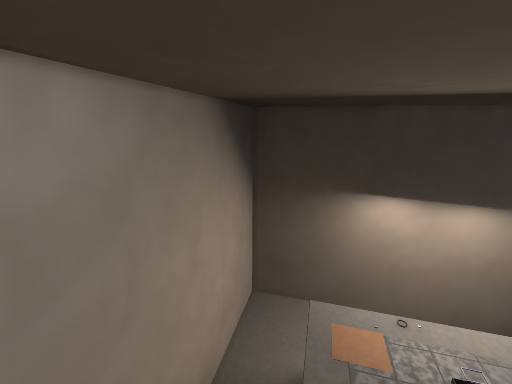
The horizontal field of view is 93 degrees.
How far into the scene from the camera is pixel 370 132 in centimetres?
269.5

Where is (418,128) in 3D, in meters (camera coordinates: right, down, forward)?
(1.704, -0.666, 2.566)

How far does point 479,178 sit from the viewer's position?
8.333 ft

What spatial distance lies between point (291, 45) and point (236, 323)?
10.284 ft

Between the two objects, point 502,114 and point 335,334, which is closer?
point 335,334

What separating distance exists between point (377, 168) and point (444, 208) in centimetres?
83.7

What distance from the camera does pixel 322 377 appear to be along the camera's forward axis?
163.4 centimetres

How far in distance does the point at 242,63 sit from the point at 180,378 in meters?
2.068

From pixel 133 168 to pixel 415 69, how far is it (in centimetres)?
122.6

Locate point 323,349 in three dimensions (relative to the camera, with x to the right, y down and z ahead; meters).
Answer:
(0.507, 1.182, 1.836)

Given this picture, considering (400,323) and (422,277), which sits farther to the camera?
(422,277)

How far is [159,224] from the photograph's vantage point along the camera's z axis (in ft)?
4.541

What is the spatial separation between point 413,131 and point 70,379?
3.192m

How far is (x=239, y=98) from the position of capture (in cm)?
196.9

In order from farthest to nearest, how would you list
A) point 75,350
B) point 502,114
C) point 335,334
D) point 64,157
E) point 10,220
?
point 502,114
point 335,334
point 75,350
point 64,157
point 10,220

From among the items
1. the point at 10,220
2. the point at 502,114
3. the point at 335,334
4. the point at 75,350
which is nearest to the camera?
the point at 10,220

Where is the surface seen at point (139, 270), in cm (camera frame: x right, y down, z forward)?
(-59.7, 40.3, 125.5)

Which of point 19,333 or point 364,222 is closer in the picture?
point 19,333

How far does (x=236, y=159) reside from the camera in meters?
2.542

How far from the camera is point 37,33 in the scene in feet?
1.780

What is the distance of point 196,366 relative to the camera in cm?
200.3

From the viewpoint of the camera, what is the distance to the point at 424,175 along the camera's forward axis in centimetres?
266.6

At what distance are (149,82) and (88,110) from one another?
386mm
